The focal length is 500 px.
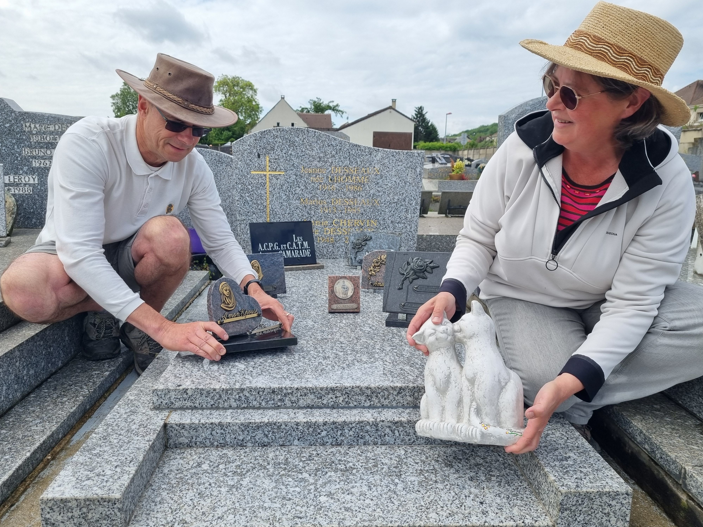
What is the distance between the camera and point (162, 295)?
2.66 metres

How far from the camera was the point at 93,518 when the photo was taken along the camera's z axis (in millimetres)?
1482

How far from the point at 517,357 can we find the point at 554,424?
29 centimetres

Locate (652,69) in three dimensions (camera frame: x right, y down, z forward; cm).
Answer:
(99, -64, 165)

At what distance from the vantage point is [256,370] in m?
2.13

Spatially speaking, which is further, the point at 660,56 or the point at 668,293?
the point at 668,293

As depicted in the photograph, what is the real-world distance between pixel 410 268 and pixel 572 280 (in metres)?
1.07

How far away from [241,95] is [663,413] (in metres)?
52.0

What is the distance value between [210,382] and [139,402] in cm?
32

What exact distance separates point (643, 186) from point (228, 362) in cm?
179

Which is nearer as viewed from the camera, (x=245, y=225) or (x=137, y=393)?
(x=137, y=393)

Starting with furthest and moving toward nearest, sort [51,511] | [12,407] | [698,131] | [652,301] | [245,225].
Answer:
[698,131], [245,225], [12,407], [652,301], [51,511]

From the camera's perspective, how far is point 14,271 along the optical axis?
217 cm

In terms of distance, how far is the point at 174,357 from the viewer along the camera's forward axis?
7.46 ft

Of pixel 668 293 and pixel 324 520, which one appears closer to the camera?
pixel 324 520

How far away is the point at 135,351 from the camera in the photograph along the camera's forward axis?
2564 millimetres

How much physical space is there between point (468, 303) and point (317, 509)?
2.46 meters

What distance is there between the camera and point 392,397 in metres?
2.03

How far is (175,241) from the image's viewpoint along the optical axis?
2.44m

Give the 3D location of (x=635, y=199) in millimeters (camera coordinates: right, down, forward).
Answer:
(1061, -239, 1865)

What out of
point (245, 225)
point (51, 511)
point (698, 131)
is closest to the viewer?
point (51, 511)

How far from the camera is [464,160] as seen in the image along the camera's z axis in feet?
86.2

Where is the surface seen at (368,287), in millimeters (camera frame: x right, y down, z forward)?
(120, 172, 3515)
